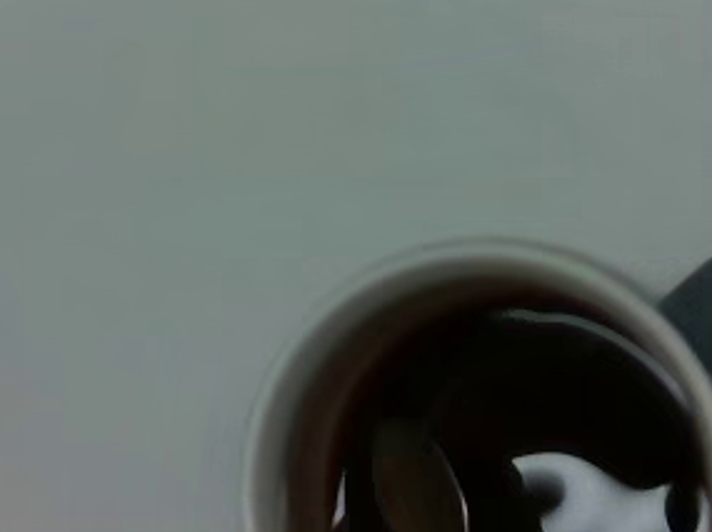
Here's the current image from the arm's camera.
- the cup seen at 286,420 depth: 10 inches.
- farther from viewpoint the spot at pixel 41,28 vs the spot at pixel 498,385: The spot at pixel 41,28.
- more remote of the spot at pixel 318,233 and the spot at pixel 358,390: The spot at pixel 318,233.
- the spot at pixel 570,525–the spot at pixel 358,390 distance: 2 inches.
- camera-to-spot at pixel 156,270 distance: 14 inches.
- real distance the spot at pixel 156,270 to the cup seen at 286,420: 4 inches.
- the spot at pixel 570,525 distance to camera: 12 inches.
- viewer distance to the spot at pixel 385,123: 14 inches.
